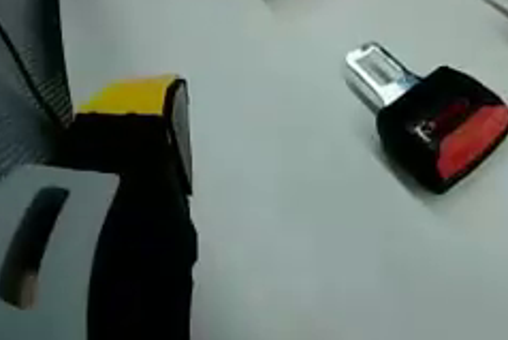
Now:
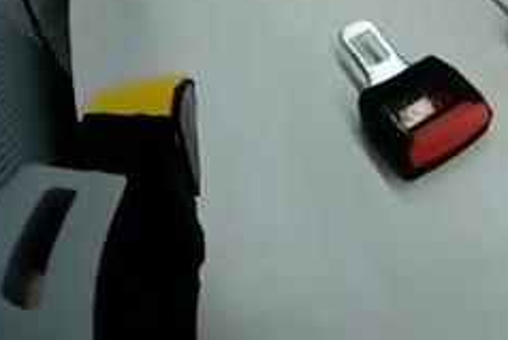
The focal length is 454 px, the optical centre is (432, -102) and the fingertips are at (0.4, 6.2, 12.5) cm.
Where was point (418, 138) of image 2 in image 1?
[443, 149]
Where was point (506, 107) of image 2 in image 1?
out of view
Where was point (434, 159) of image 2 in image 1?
[462, 168]
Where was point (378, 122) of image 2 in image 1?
[402, 140]
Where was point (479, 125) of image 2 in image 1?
[501, 128]
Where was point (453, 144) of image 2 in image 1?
[479, 150]
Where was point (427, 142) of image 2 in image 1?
[453, 152]
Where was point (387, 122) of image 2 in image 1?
[412, 138]
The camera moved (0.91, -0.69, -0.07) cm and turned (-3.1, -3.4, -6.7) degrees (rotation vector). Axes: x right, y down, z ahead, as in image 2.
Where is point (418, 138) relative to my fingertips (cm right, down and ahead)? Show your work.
In image 1: (443, 149)
Lens distortion: large, but it has little effect on this depth
Without the rotation = (443, 149) rotated by (3.1, 3.4, 6.7) degrees = (442, 119)
Parallax in x = 442 - 418 = 24 px
Pixels from centre = 442 - 432 = 10 px
Depth = (focal length * move right - pixels from centre * move ahead) / parallax = (454 * 0.91 - 10 * (-0.07)) / 24 = (413.14 - (-0.7)) / 24 = 413.84 / 24 = 17.2 cm
Right of the camera ~ -0.6 cm
Down from the camera ~ 10.1 cm
From the fingertips = (right, down, depth) - fingertips = (-0.6, 10.1, 17.2) - (0.4, 6.2, 12.5) = (-1.0, 3.9, 4.7) cm
Between the fingers? no
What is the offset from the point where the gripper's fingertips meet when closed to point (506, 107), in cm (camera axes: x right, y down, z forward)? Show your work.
In image 1: out of view, so can't triangulate
Depth by eye ~ 22.1 cm
Right of the camera ~ 4.0 cm
Down from the camera ~ 11.1 cm
From the fingertips = (right, down, depth) - fingertips = (4.0, 11.1, 22.1) - (0.4, 6.2, 12.5) = (3.6, 4.9, 9.6) cm
Between the fingers? no
